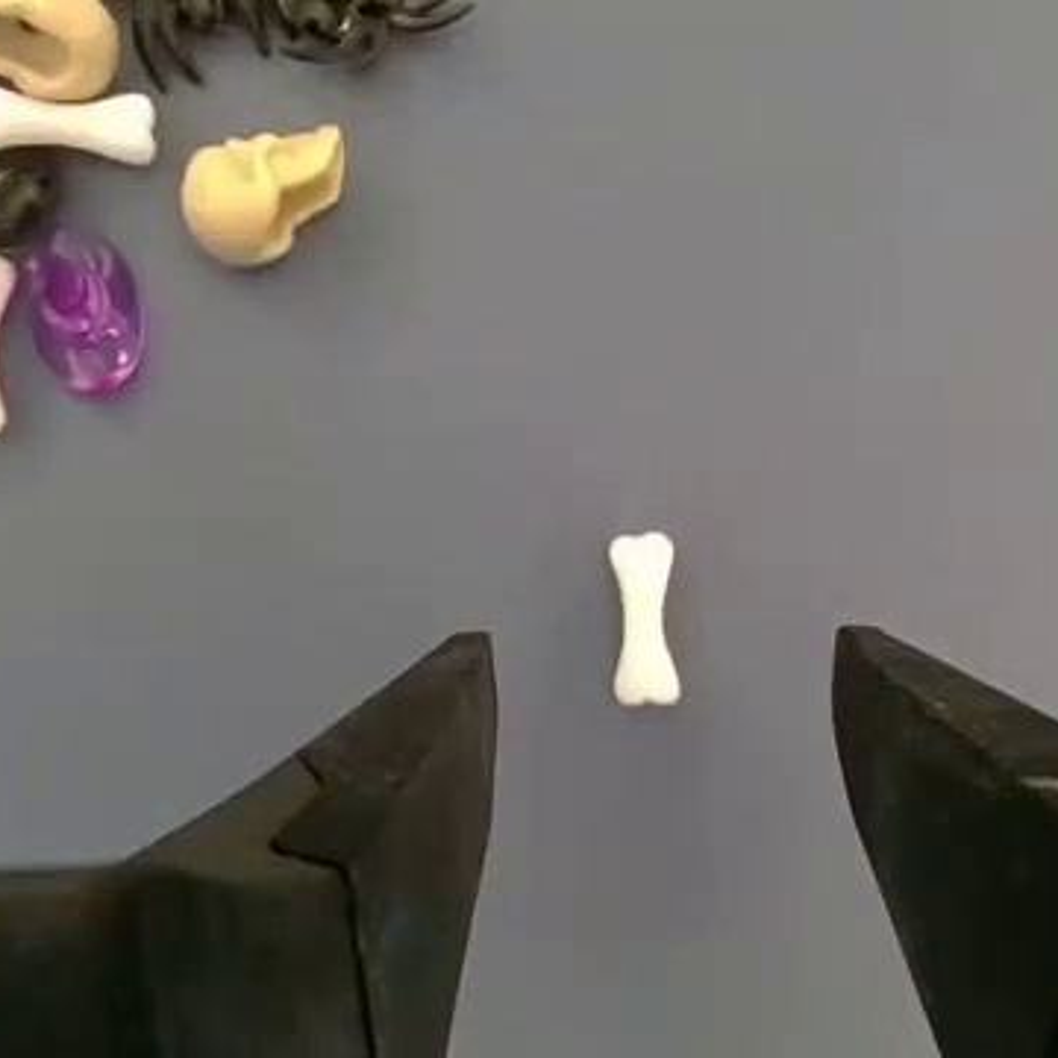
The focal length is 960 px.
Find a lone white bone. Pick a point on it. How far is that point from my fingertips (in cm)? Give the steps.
Where the fingertips would meet: at (663, 696), depth ≈ 10.9 cm
Lone white bone: at (645, 615), depth ≈ 14.0 cm
Forward = object depth − fingertip depth = 14.0 − 10.9 = 3.1 cm
Right of the fingertips ≈ 0.0 cm
Down from the fingertips ≈ -0.7 cm
Distance = √(forward² + right² + down²) = √(3.1² + 0.0² + (-0.7)²) = 3.2 cm
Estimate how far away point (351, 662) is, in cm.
13.3
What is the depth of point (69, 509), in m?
0.128
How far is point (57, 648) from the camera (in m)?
0.126
